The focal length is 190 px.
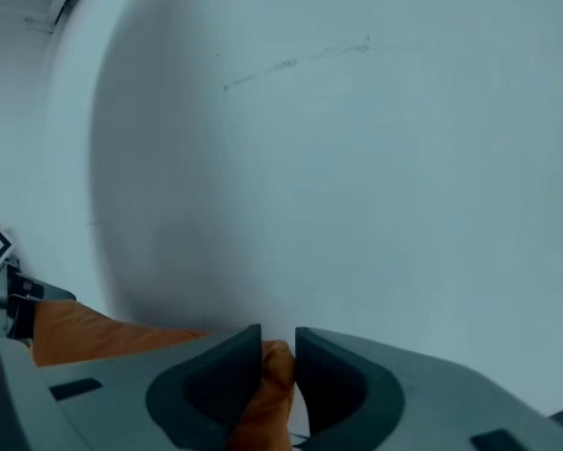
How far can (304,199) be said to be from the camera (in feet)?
0.332

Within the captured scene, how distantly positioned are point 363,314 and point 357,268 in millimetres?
30

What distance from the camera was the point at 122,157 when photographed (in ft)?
0.520

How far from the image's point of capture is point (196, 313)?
0.153m

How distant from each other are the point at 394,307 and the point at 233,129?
0.470 feet

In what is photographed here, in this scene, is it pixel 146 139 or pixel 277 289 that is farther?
pixel 146 139

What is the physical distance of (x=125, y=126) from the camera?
0.151 m

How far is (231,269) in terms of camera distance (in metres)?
0.128

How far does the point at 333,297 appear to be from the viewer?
10.5 centimetres

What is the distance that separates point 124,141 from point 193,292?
0.173 metres

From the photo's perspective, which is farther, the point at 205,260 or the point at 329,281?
the point at 205,260

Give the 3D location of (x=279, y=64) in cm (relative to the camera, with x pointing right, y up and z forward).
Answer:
(-0.1, 9.5, 9.1)

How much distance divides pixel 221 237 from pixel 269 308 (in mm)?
59

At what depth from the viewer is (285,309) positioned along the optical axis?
0.118m

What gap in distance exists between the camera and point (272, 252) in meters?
0.114

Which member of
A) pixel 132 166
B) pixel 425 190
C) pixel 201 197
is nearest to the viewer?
pixel 425 190

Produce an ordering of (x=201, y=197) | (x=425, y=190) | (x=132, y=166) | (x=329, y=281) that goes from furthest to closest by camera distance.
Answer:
1. (x=132, y=166)
2. (x=201, y=197)
3. (x=329, y=281)
4. (x=425, y=190)

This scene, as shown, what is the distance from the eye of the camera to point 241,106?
10.4cm

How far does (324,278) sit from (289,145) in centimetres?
7.8

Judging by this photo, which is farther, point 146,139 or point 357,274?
point 146,139

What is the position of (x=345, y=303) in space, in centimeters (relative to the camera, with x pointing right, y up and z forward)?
(3.8, -4.6, 10.3)

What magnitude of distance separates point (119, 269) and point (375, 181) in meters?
0.306

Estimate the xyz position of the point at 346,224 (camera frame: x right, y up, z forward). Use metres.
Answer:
(0.034, 0.001, 0.095)
